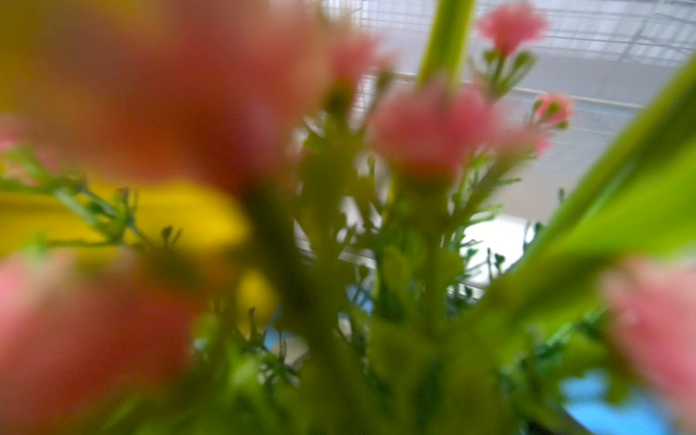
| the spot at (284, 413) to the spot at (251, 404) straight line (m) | 0.009 |
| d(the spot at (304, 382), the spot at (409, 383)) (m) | 0.027 |
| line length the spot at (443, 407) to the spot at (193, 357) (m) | 0.063 |
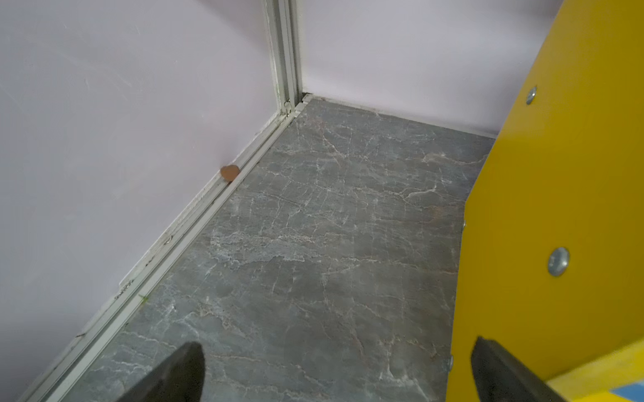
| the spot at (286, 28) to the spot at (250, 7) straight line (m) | 0.062 |
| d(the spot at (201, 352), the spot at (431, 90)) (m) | 0.428 |
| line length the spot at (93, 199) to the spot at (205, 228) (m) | 0.095 |
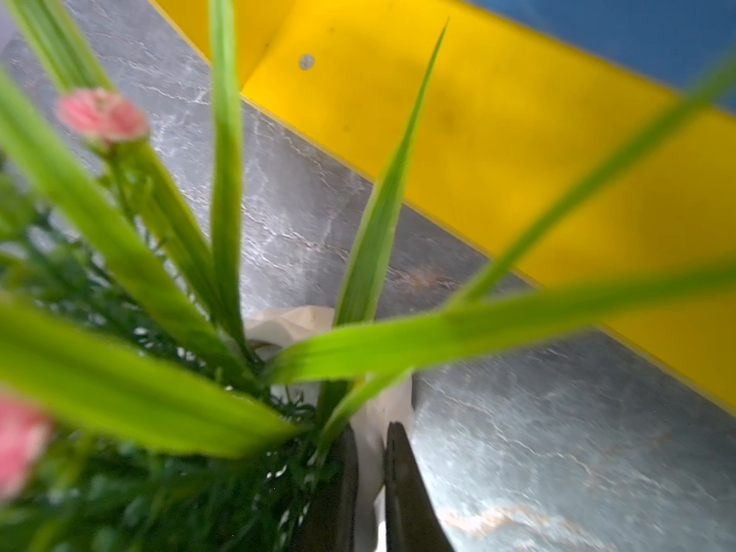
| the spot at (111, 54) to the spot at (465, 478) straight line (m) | 0.367 |
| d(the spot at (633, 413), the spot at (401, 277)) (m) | 0.121 |
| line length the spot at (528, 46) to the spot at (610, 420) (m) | 0.175 |
